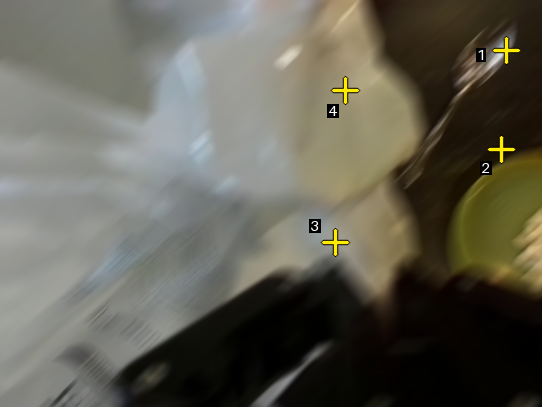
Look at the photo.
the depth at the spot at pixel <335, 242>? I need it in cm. It's 12.8 centimeters away.
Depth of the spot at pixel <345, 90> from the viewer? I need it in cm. 12.3 centimeters from the camera.
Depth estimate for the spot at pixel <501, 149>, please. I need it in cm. 49.0 centimeters, roughly.
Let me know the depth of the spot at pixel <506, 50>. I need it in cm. Its depth is about 46.2 centimeters.
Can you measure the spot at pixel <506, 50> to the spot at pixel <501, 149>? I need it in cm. Somewhere around 11.1 centimeters.
